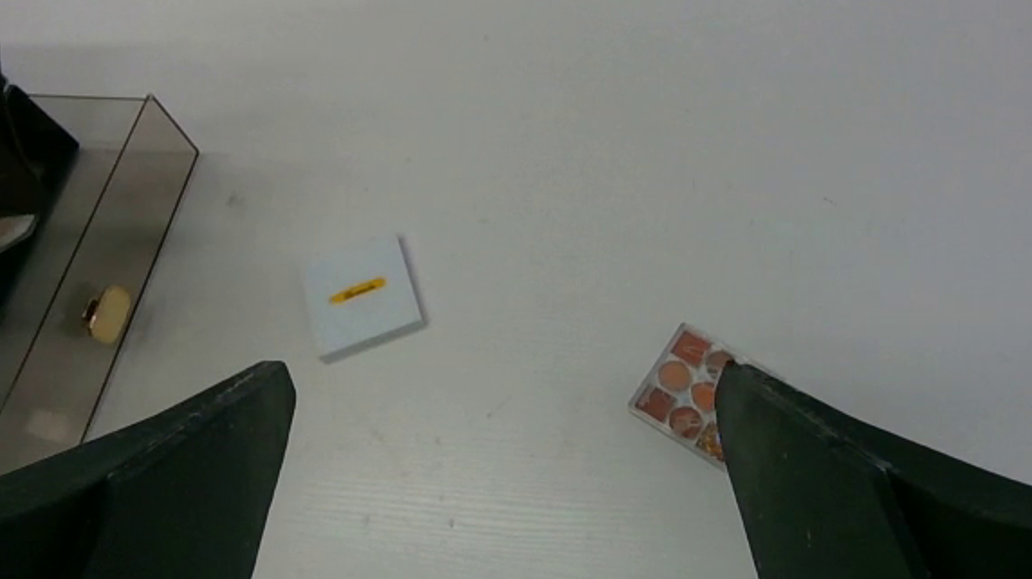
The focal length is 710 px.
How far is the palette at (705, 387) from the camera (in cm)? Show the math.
Actual span ≈ 6.4 cm
Edges: (674, 439), (729, 351)
Apparent span = √((729 − 674)² + (439 − 351)²) = 104 px
Depth = focal length × actual span / apparent span = 710 × 6.4 / 104 = 43.7 cm
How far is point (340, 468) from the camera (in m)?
0.445
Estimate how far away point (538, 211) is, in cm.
50.3
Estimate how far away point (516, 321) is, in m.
0.469
